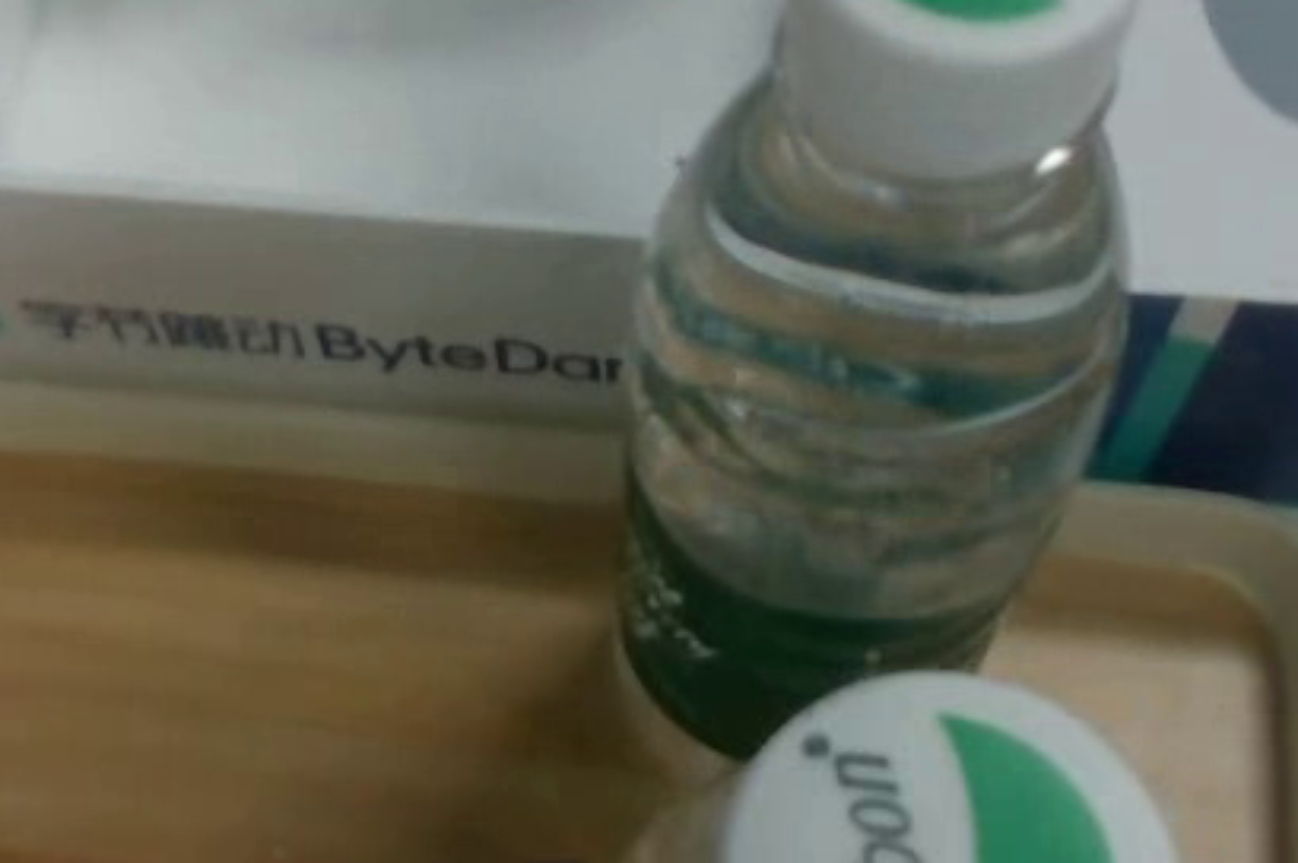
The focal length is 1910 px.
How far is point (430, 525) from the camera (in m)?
0.364
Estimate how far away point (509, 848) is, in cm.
33.9
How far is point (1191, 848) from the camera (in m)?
0.330
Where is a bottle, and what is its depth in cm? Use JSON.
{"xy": [883, 315], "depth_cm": 20.8}
